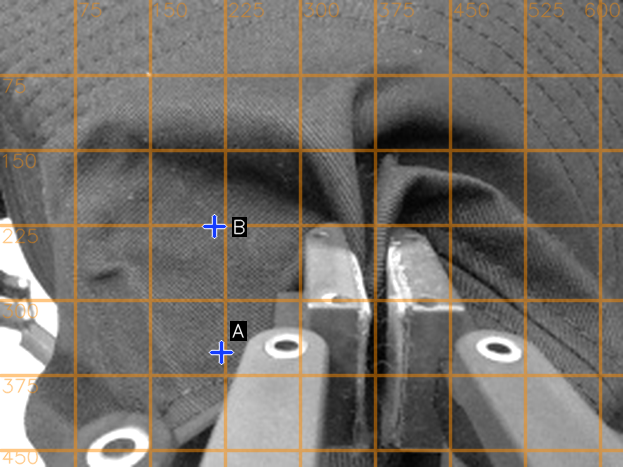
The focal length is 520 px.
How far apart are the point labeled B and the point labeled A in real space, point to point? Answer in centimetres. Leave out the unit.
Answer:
2.3
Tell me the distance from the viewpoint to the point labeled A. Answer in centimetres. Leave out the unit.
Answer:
9.1
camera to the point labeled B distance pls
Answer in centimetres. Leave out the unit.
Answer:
9.8
